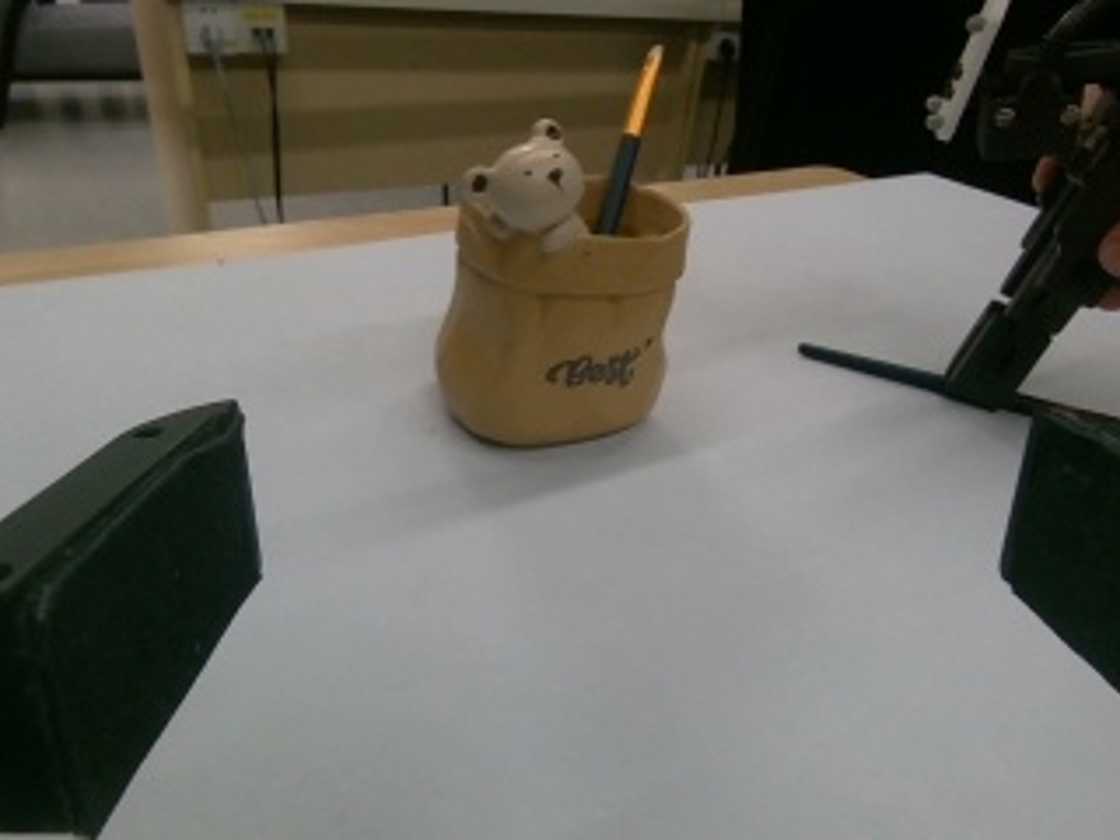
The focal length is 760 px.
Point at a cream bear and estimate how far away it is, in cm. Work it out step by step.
Pixel: (530, 183)
Edge pixels: (509, 149), (564, 247)
Size in the image = √((564 − 509)² + (247 − 149)²) = 112 px
Actual size ≈ 3.2 cm
Distance = focal length × actual size ÷ size in the image = 760 × 3.2 ÷ 112 = 21.7 cm
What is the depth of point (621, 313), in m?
0.244
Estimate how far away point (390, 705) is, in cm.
17.8
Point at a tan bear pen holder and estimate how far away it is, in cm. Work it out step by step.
Pixel: (551, 362)
Edge pixels: (452, 295), (663, 331)
Size in the image = √((663 − 452)² + (331 − 295)²) = 214 px
Actual size ≈ 7.2 cm
Distance = focal length × actual size ÷ size in the image = 760 × 7.2 ÷ 214 = 25.6 cm
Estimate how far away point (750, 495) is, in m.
0.257
